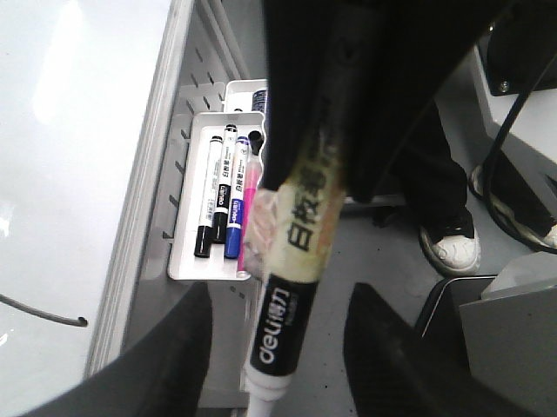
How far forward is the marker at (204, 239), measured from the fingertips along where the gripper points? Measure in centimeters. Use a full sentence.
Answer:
Measured along the approach axis, the fingertips are short of the marker at (204, 239) by 29.8 centimetres.
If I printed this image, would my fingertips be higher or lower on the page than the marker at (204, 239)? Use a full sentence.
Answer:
In the image, the fingertips appear lower than the marker at (204, 239).
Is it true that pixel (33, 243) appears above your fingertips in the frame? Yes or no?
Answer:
Yes.
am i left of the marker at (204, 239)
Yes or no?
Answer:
no
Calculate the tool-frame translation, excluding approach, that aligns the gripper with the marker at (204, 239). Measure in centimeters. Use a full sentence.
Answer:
The sideways and vertical offset from the gripper's axis to the marker at (204, 239) is 7.2 centimetres left and 12.8 centimetres down.
